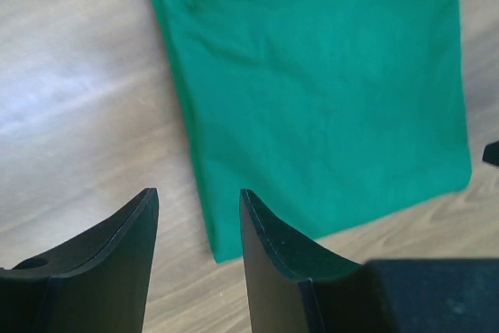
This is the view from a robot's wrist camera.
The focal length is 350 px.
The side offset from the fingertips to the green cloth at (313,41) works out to 0.07 m right.
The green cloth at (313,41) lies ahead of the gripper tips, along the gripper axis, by 0.11 m.
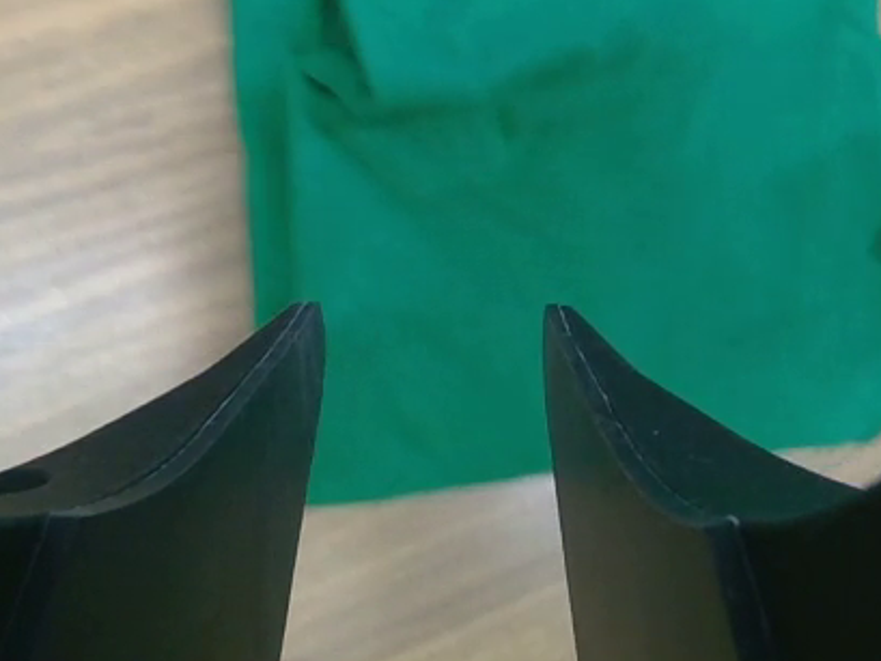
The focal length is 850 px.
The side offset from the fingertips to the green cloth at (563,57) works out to 0.04 m right.
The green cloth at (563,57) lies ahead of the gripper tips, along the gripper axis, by 0.12 m.
